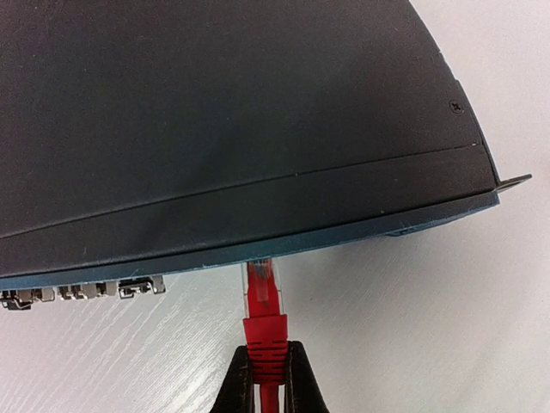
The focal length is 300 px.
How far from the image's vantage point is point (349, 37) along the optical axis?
3.58 inches

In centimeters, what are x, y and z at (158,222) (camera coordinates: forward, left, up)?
(8.1, 3.2, -0.4)

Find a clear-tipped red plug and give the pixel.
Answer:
[264,297]

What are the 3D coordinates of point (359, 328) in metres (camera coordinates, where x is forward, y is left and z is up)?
(0.110, -0.037, -0.050)

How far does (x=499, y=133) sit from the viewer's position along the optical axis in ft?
0.408

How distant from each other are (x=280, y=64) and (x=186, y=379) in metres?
0.130

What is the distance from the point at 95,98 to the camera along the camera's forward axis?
0.307 ft

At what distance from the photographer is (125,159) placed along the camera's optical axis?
8.7cm

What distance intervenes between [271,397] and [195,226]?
5.8 cm

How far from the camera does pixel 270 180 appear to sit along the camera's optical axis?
0.268ft

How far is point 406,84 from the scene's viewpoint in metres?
0.085

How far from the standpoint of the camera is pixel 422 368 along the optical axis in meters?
0.104

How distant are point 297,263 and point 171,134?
6.9cm

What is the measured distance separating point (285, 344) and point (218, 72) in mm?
90

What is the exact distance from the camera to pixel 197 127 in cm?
8.7

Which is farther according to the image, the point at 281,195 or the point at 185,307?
the point at 185,307

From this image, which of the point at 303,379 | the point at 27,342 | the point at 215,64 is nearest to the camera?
the point at 303,379

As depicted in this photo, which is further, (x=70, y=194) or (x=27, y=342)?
(x=27, y=342)
